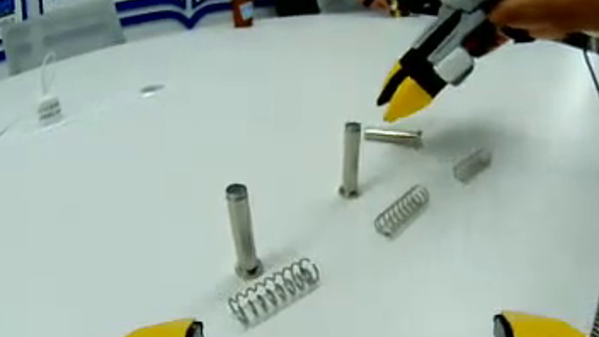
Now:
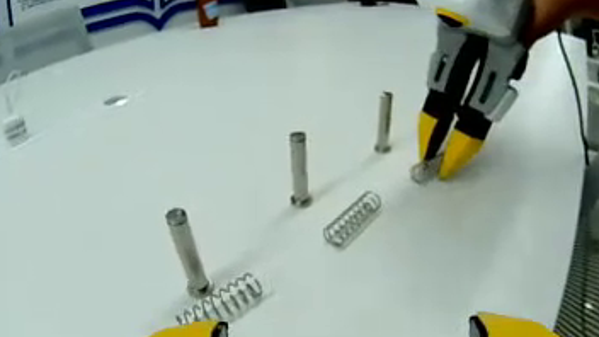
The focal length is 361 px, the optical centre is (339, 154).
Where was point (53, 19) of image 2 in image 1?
[85, 11]
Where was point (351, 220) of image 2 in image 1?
[400, 212]
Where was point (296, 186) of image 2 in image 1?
[346, 177]
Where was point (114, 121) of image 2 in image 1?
[152, 110]
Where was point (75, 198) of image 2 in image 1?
[112, 178]
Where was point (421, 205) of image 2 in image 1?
[466, 201]
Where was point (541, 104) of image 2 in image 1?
[574, 115]
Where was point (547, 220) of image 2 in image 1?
[584, 222]
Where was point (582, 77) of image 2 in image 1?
out of view
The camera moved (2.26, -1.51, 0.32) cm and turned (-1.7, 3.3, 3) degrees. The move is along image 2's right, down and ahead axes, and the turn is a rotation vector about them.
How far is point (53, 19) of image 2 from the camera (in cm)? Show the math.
Match in image 1: (85, 11)
Lens distortion: too large to triangulate
Depth ≈ 80.9 cm
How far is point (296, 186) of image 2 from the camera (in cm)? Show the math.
Match in image 1: (346, 177)
Lens distortion: small
Corrected for the turn = (346, 177) rotated by (1.7, -3.3, -3) degrees = (326, 166)
Shift in x = 326 - 296 = 30 px
Pixels from centre = 326 - 339 = -13 px
Depth = (focal length * move right - pixels from centre * move ahead) / shift = (361 * 2.26 - (-13) * 0.32) / 30 = (815.86 - (-4.16)) / 30 = 820.02 / 30 = 27.3 cm
